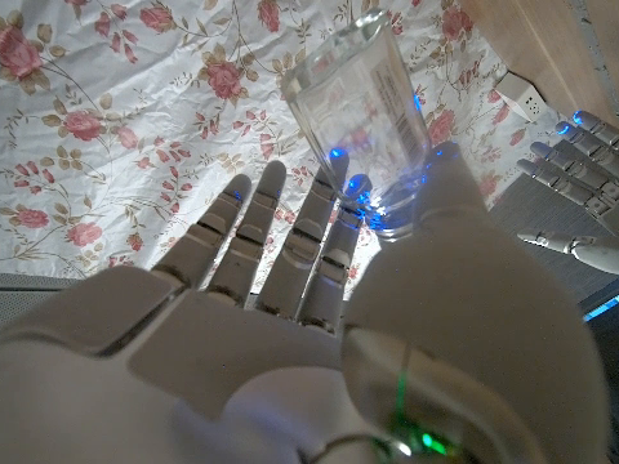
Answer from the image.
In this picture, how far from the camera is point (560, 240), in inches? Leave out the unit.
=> 16.2
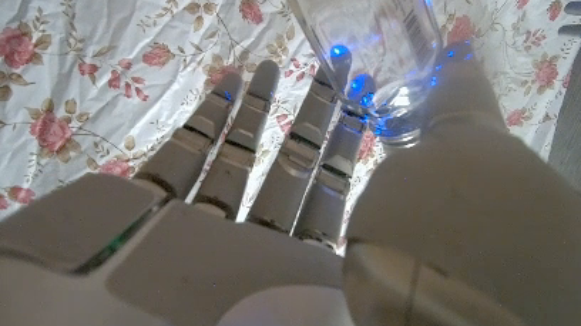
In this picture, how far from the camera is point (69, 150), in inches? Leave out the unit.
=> 20.1
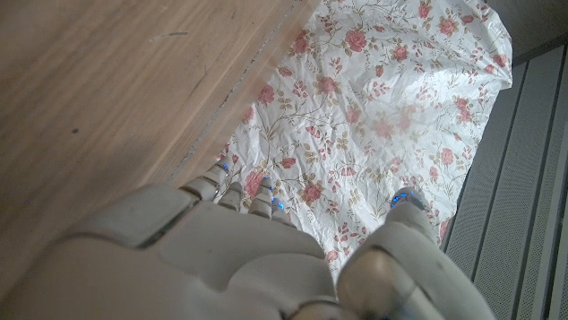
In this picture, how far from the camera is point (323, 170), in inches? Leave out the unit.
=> 25.9
